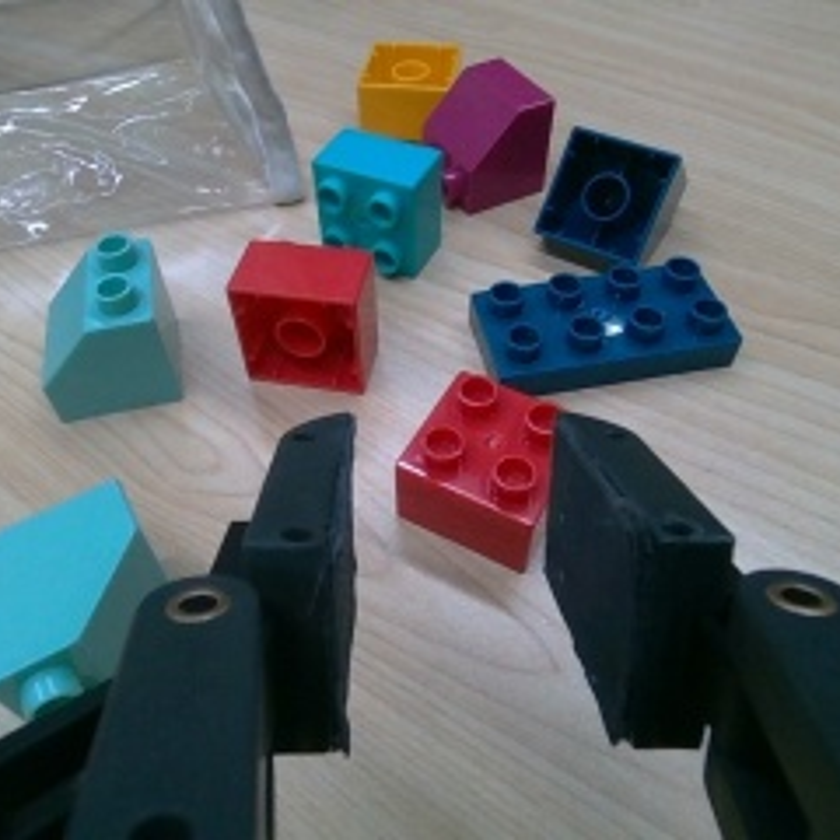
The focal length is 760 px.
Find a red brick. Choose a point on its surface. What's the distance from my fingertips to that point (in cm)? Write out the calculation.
Where the fingertips would meet: pixel (447, 464), depth ≈ 11.2 cm
Red brick: pixel (481, 460), depth ≈ 15.9 cm
Forward = object depth - fingertip depth = 15.9 - 11.2 = 4.7 cm
Right of the fingertips ≈ 1.1 cm
Down from the fingertips ≈ 0.2 cm
Straight-line distance = √(forward² + right² + down²) = √(4.7² + 1.1² + 0.2²) = 4.8 cm
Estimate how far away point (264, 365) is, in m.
0.200
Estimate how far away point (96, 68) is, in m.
0.311
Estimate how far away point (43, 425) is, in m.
0.193
